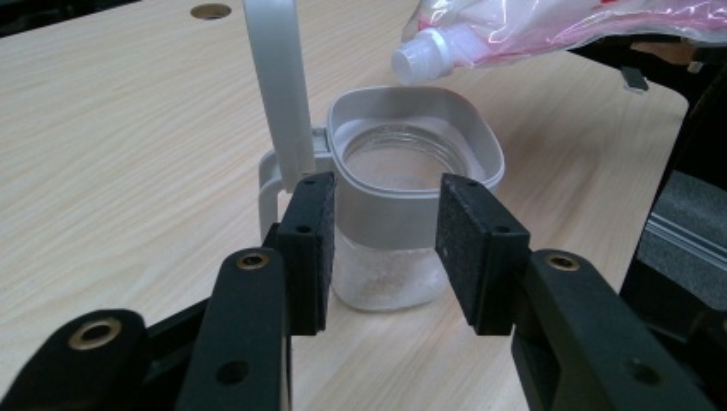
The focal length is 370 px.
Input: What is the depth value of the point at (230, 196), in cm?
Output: roughly 26.9 cm
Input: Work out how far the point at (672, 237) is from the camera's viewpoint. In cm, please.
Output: roughly 111.2 cm
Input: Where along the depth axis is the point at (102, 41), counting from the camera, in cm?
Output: roughly 39.6 cm
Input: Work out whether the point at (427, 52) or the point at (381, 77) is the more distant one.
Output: the point at (381, 77)
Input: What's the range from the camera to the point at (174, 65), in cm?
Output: roughly 37.6 cm
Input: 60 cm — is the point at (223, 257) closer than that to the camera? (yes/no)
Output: yes
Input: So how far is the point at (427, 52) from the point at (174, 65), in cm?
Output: roughly 31.4 cm
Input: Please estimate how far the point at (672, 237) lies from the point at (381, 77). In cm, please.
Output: roughly 118.7 cm
